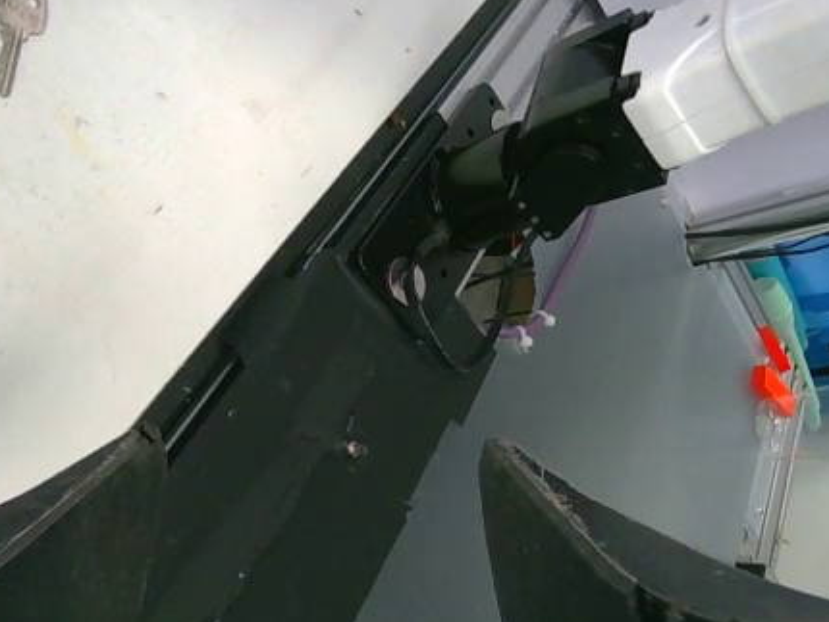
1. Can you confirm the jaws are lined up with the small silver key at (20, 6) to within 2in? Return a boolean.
False
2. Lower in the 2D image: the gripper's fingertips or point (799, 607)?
Point (799, 607)
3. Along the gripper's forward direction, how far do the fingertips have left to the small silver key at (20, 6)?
23.6cm
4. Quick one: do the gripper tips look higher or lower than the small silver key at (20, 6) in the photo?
Lower
